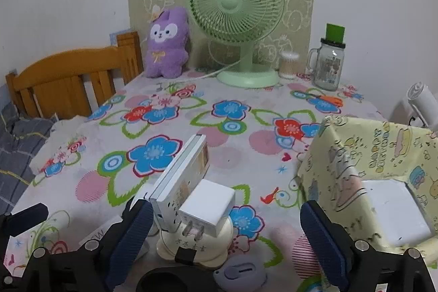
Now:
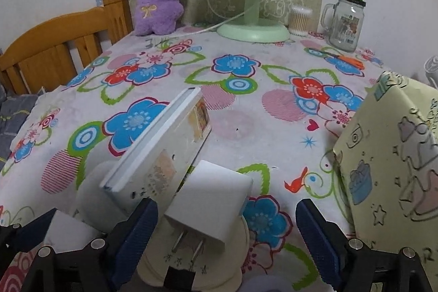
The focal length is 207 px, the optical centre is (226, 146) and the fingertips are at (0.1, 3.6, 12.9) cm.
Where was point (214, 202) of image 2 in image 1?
[210, 203]
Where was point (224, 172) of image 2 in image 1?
[217, 186]
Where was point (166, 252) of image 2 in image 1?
[177, 237]
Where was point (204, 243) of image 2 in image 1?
[203, 231]
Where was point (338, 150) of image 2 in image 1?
[300, 173]
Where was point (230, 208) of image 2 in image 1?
[221, 207]
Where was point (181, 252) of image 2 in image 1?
[187, 237]
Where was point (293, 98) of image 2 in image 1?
[273, 136]
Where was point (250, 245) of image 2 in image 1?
[234, 236]
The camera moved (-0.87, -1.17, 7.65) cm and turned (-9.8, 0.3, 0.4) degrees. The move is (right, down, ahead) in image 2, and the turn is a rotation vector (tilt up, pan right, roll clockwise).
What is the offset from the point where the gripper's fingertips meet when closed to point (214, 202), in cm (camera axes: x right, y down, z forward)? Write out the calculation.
Same point in image 1: (210, 203)
Lens distortion: small
With the camera's turn undone = (210, 203) rotated by (9.8, -0.3, -0.4) degrees = (210, 166)
Parallax in y = 166 - 202 = -36 px
Pixels from centre = 166 - 146 = 20 px
Depth = (focal length · move down - pixels from centre · move ahead) / parallax = (207 · (-1.17) - 20 · 7.65) / (-36) = (-242.19 - 153) / (-36) = -395.19 / (-36) = 11.0 cm
Right of the camera = (x - centre x) · depth / focal length = (214 - 226) · 11.0 / 207 = -0.6 cm
Down from the camera = (y - centre y) · depth / focal length = (202 - 146) · 11.0 / 207 = 3.0 cm
Offset = (right, down, depth) - fingertips = (-0.6, 3.0, 11.0) - (0.1, 3.6, 12.9) = (-0.7, -0.6, -1.9) cm
Between the fingers? maybe
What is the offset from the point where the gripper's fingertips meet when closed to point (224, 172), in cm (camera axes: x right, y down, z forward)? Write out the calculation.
Same point in image 1: (217, 186)
Lens distortion: small
With the camera's turn undone = (217, 186) rotated by (9.8, -0.3, -0.4) degrees = (216, 150)
Parallax in y = 150 - 172 = -22 px
Pixels from centre = 150 - 146 = 4 px
Depth = (focal length · move down - pixels from centre · move ahead) / parallax = (207 · (-1.17) - 4 · 7.65) / (-22) = (-242.19 - 30.6) / (-22) = -272.79 / (-22) = 12.4 cm
Right of the camera = (x - centre x) · depth / focal length = (224 - 226) · 12.4 / 207 = -0.1 cm
Down from the camera = (y - centre y) · depth / focal length = (172 - 146) · 12.4 / 207 = 1.6 cm
Offset = (right, down, depth) - fingertips = (-0.1, 1.6, 12.4) - (0.1, 3.6, 12.9) = (-0.2, -2.0, -0.5) cm
Between the fingers? no
